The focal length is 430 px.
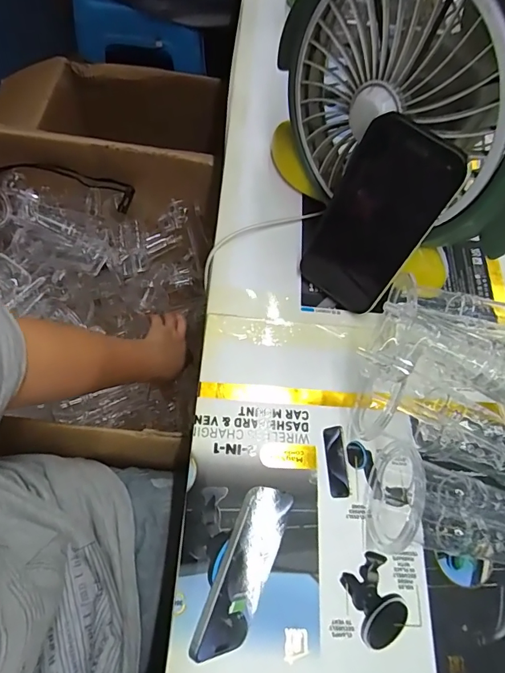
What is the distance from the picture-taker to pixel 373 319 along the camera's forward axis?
379 mm

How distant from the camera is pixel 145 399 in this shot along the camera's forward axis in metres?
0.68

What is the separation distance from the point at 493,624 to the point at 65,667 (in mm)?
303

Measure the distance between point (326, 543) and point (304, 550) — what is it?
17 mm

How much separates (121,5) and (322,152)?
87.0 cm

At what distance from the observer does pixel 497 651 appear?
0.29 m

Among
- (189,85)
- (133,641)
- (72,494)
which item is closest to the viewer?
(133,641)

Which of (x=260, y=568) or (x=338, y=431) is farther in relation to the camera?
(x=338, y=431)

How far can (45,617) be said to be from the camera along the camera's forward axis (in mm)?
255

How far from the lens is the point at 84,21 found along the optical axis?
99.9 centimetres

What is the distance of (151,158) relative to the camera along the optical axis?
0.62 metres

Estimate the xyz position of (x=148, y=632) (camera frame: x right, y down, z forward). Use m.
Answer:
(-0.096, 0.275, 0.400)

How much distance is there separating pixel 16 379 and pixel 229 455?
0.600 ft

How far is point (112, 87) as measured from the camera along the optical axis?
108.5 centimetres

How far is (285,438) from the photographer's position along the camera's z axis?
1.106ft

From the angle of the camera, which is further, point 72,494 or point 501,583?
point 72,494

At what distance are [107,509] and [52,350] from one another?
0.526 feet

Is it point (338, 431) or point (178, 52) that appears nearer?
point (338, 431)

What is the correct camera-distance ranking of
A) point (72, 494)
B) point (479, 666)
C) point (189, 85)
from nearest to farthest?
point (479, 666)
point (72, 494)
point (189, 85)

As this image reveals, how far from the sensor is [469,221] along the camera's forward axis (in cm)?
31.4

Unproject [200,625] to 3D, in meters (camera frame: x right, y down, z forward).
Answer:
(-0.034, 0.190, 0.282)

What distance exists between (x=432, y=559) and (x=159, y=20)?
1156 mm

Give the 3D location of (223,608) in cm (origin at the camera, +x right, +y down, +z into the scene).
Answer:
(-1.9, 18.2, 28.8)
